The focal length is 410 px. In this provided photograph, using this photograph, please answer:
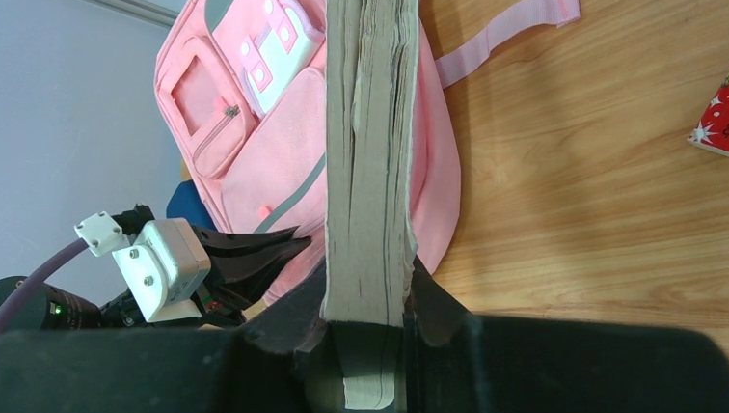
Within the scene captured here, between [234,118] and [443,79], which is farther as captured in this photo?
[234,118]

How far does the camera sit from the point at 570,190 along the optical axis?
0.28m

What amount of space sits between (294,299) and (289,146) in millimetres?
319

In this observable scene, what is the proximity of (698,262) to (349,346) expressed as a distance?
224mm

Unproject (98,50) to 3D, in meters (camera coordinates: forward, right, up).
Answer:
(0.843, -0.542, 0.318)

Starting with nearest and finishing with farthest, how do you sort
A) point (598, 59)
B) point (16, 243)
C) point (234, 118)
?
point (598, 59), point (234, 118), point (16, 243)

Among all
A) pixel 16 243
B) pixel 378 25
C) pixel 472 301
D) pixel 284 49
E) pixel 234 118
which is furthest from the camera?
pixel 16 243

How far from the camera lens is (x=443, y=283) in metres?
0.35

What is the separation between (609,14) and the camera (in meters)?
0.26

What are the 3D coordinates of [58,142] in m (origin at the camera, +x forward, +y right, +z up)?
(0.766, -0.568, 0.119)

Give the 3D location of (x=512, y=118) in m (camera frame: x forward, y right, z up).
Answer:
(0.310, 0.112, 0.066)

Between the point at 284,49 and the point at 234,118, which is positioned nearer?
the point at 284,49

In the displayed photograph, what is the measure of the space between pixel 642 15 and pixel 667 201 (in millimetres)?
115

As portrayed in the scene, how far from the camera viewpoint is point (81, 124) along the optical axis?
796mm

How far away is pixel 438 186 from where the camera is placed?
0.31 m

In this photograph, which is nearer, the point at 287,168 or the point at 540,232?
the point at 540,232

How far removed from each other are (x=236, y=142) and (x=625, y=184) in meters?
0.38

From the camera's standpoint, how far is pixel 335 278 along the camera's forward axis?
0.09m

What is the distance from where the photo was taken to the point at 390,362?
0.331 ft

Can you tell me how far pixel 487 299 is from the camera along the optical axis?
31.6 centimetres

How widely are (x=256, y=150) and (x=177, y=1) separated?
675 mm

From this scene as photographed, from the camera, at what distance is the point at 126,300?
0.31m

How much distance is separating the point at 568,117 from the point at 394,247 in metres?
0.24
